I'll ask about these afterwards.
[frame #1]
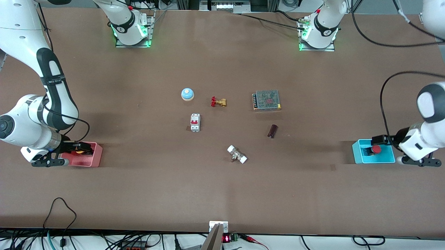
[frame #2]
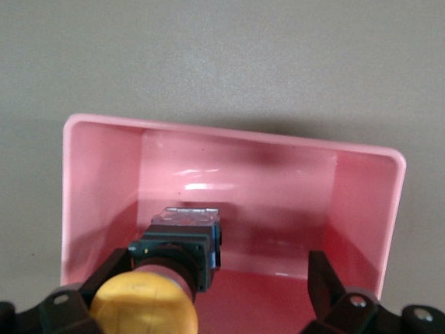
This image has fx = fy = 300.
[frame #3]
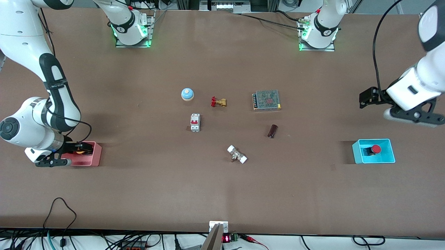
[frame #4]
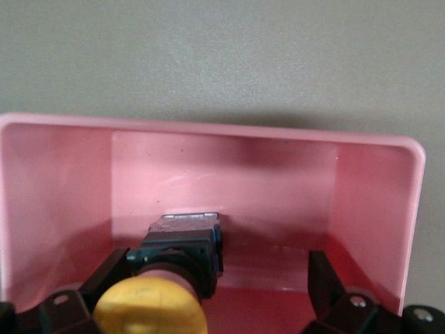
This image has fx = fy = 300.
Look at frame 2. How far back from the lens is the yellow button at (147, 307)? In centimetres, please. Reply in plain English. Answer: Looks like 10.3 centimetres.
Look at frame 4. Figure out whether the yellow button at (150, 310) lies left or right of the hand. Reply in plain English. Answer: Left.
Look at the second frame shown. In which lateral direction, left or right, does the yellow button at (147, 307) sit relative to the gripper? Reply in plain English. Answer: Going by the photo, left.
